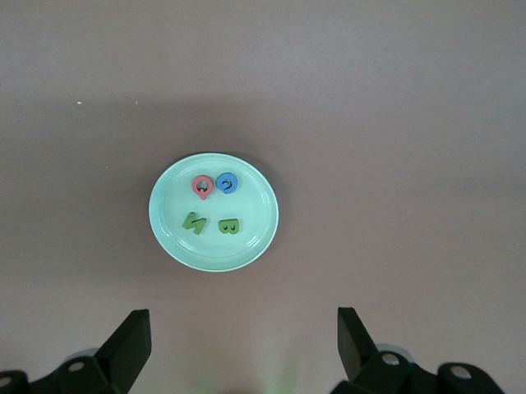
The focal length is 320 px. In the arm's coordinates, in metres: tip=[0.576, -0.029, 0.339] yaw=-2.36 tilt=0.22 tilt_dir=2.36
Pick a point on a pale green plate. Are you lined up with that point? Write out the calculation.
Pale green plate: pixel (212, 250)
Going straight down, the gripper lands at: (254, 167)
Gap right in the image ≈ -0.072 m
Gap up in the image ≈ -0.145 m
Image right, in the arm's axes = (cos(yaw), sin(yaw)) = (cos(-2.36), sin(-2.36)) = (-0.710, -0.704)
Image up, in the arm's axes = (-sin(yaw), cos(yaw)) = (0.704, -0.710)
Move = gap right × image right + gap up × image up = -0.072 × (-0.710, -0.704) + (-0.145) × (0.704, -0.710) = (-0.051, 0.154) m
New position = tip + move = (0.576, -0.029) + (-0.051, 0.154) = (0.525, 0.125) m
Length of the move = √((-0.051)² + 0.154²) = 0.162 m
Lined up (within 0.02 m)? 0.162 ≥ 0.02, so no
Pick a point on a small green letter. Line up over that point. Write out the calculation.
Small green letter: pixel (231, 225)
Going straight down, the gripper lands at: (254, 167)
Gap right in the image ≈ -0.039 m
Gap up in the image ≈ -0.101 m
Image right, in the arm's axes = (cos(yaw), sin(yaw)) = (cos(-2.36), sin(-2.36)) = (-0.710, -0.704)
Image up, in the arm's axes = (-sin(yaw), cos(yaw)) = (0.704, -0.710)
Move = gap right × image right + gap up × image up = -0.039 × (-0.710, -0.704) + (-0.101) × (0.704, -0.710) = (-0.043, 0.099) m
New position = tip + move = (0.576, -0.029) + (-0.043, 0.099) = (0.533, 0.070) m
Length of the move = √((-0.043)² + 0.099²) = 0.108 m
Already lined up (within 0.02 m)? 0.108 ≥ 0.02, so no
